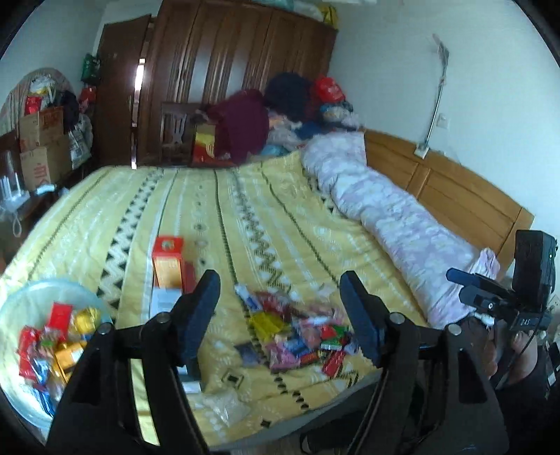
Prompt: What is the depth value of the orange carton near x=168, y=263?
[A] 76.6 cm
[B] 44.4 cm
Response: [B] 44.4 cm

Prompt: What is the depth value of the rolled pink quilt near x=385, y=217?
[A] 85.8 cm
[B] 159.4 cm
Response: [A] 85.8 cm

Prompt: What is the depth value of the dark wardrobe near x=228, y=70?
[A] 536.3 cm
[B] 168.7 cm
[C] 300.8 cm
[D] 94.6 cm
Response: [B] 168.7 cm

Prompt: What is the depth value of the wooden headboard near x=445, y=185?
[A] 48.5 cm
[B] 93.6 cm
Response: [B] 93.6 cm

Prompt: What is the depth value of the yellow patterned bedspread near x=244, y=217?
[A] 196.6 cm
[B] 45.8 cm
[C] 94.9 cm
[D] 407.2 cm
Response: [C] 94.9 cm

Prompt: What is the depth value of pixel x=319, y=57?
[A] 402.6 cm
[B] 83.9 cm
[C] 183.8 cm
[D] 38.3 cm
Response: [C] 183.8 cm

